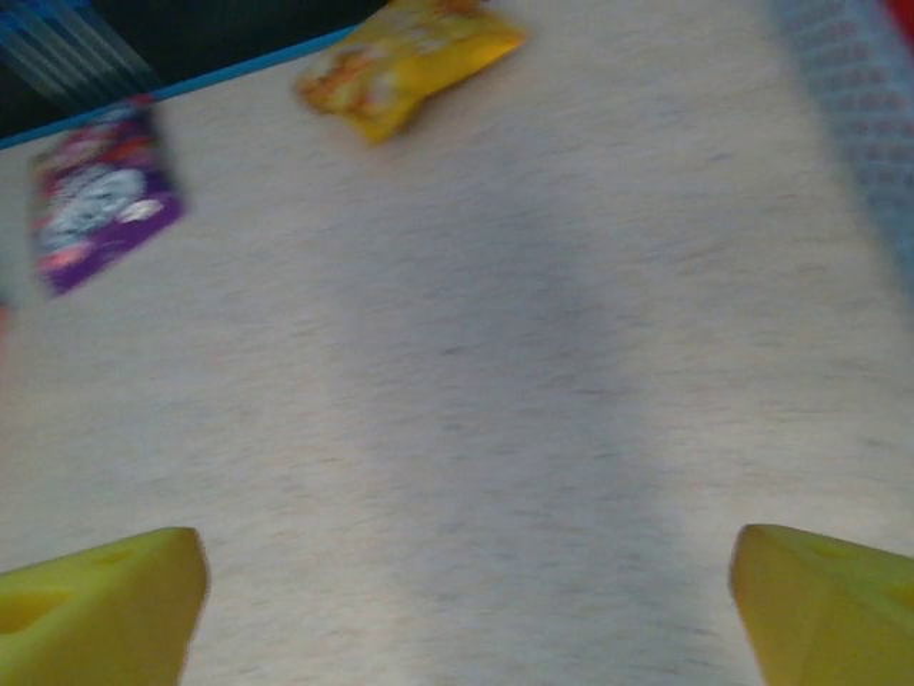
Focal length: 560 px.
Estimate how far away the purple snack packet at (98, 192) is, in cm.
47.1
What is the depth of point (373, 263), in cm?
36.2
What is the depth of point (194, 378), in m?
0.38
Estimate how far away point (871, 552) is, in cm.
7.8
